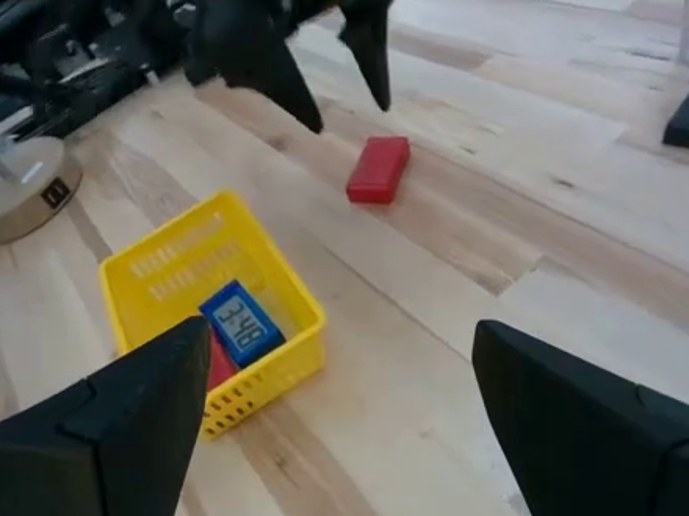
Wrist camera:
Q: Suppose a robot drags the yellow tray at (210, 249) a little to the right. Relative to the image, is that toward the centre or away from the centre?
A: toward the centre
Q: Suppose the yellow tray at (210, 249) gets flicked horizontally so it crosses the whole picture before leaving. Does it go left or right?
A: right
